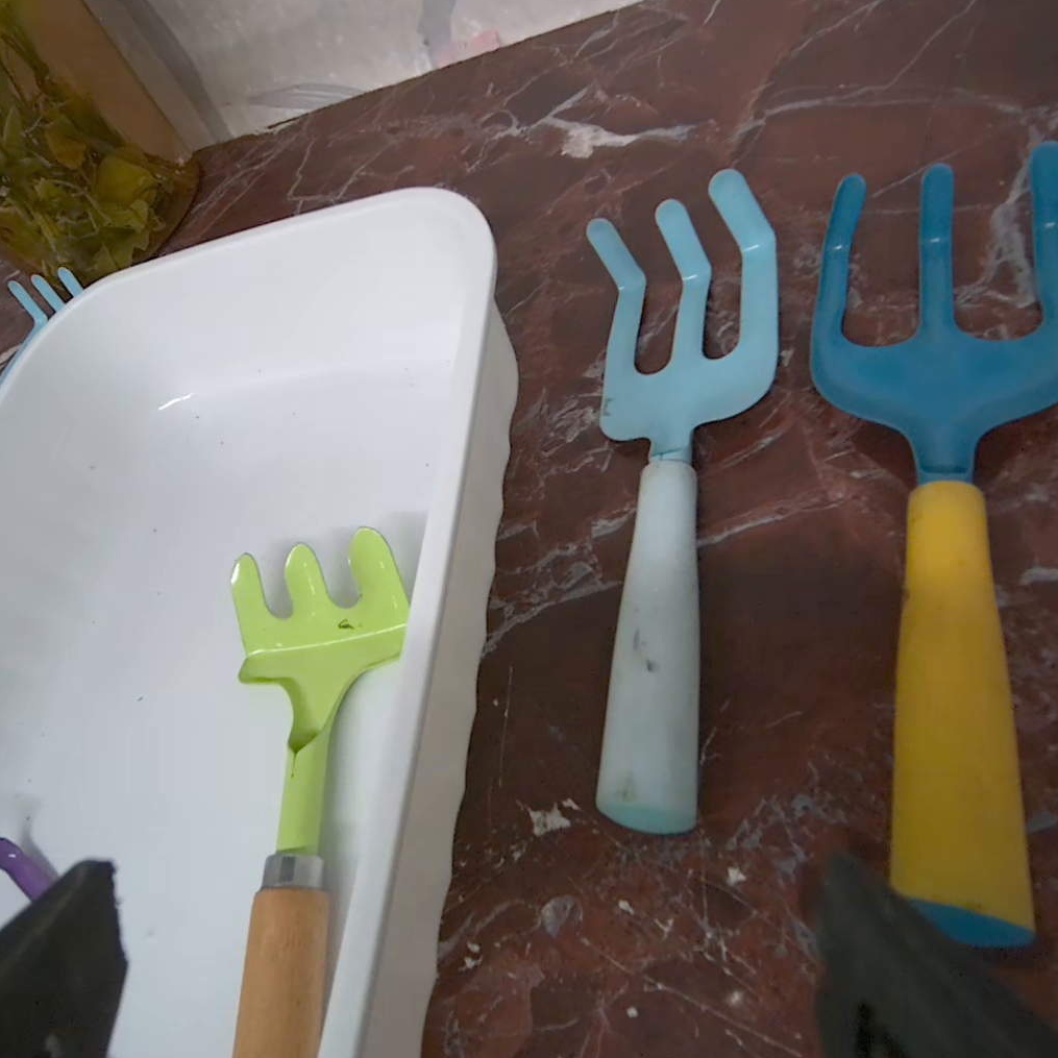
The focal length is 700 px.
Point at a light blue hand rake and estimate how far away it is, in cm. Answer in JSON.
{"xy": [702, 391], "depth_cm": 24.3}
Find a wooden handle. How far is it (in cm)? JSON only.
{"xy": [277, 1034], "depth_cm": 18.8}
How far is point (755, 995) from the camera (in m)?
0.17
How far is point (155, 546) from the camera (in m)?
0.34
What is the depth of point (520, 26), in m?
0.45
